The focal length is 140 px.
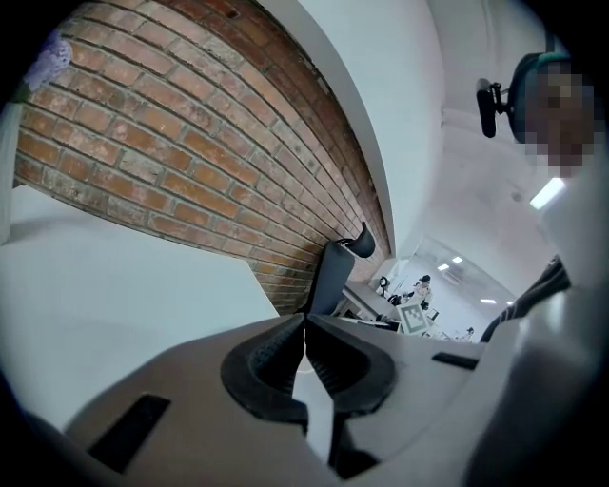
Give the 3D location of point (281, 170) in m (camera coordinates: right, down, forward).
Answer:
(-0.079, -0.245, 0.454)

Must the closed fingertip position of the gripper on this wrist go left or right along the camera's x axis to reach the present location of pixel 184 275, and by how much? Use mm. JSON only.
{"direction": "left", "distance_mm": 293}

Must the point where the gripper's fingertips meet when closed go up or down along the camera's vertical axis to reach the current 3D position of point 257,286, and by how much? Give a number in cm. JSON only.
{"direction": "down", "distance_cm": 8.8}

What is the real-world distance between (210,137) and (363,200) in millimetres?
868

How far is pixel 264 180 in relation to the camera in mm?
436

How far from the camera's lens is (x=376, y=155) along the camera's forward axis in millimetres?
545

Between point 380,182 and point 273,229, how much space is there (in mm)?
645

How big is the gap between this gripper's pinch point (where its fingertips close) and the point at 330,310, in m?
0.96

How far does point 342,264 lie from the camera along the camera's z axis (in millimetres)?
895

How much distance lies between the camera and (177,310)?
7.85 inches

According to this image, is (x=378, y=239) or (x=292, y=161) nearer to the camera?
(x=292, y=161)

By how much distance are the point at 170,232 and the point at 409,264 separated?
19.902 ft

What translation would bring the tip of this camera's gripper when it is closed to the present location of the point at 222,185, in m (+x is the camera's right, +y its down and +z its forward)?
(-0.243, -0.219, 0.253)

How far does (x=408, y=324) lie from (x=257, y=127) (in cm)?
59.0

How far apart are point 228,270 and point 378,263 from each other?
2298mm

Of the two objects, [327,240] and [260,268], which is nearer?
[260,268]

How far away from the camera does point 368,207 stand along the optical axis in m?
0.98

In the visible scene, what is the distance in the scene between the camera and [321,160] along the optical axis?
529 millimetres

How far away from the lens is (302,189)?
0.55 meters

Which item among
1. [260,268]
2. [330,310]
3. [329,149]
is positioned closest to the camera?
[329,149]

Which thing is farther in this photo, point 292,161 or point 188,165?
point 292,161

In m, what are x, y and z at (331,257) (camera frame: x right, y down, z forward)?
(0.143, 0.076, 0.747)

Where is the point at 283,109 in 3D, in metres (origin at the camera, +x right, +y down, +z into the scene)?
(-0.065, -0.406, 0.342)

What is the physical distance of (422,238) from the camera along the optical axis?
2.23 metres

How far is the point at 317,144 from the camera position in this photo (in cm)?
47.8

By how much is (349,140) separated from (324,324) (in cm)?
72.5

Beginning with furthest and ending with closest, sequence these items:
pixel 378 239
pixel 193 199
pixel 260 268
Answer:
pixel 378 239
pixel 260 268
pixel 193 199
